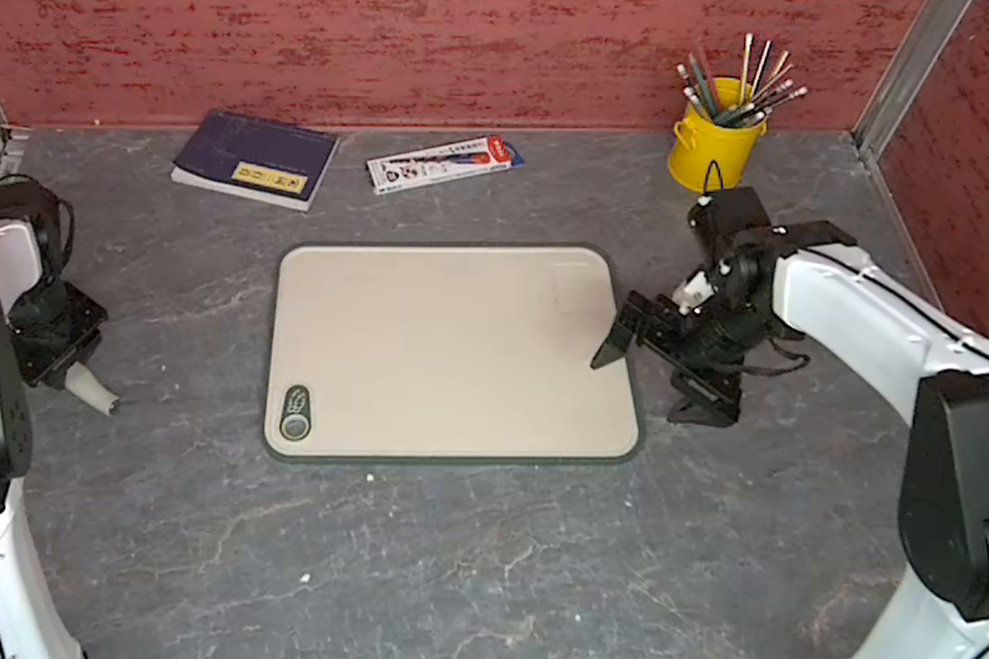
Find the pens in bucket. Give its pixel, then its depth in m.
(766, 80), 1.105 m
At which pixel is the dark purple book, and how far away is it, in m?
(263, 161), 1.189 m
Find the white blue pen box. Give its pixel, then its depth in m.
(466, 158), 1.187 m
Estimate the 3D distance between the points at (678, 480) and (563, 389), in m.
0.147
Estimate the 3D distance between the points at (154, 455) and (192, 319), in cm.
16.7
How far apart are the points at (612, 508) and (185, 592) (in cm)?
41.9
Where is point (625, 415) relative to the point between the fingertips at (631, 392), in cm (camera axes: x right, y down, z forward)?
0.7, 3.4, 5.2
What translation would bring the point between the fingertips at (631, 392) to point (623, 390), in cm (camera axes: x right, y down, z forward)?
1.0, 1.1, 7.0
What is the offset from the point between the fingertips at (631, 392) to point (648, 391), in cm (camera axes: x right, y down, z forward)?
3.7, 1.3, 7.4
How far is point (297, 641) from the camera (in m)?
0.829
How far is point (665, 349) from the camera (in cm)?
82.8
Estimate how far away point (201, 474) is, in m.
0.932
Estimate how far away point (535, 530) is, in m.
0.896
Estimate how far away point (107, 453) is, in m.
0.946
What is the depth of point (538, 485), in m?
0.927
